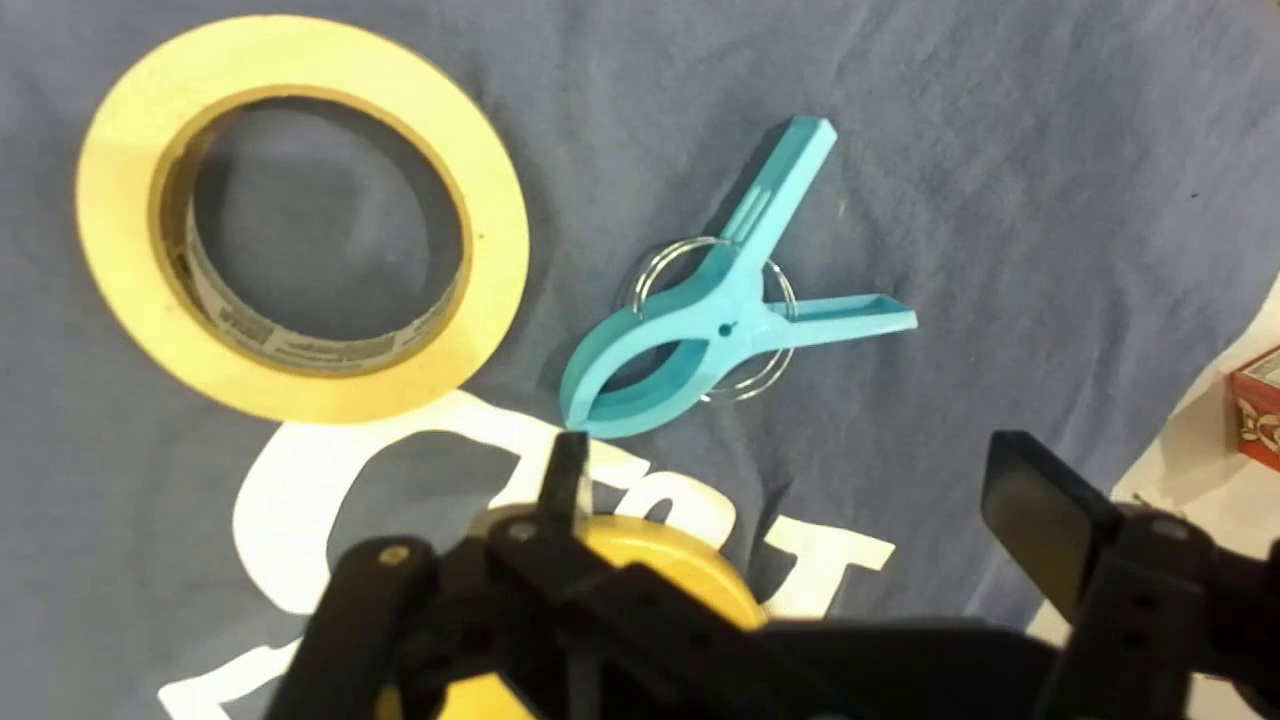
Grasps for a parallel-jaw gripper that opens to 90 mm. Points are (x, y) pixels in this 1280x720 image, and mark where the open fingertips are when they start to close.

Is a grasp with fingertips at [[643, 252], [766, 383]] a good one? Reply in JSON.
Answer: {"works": true}

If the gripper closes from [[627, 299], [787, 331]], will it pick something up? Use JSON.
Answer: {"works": false, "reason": "finger_hits_object"}

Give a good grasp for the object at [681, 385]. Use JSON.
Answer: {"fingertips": [[670, 243], [746, 381]]}

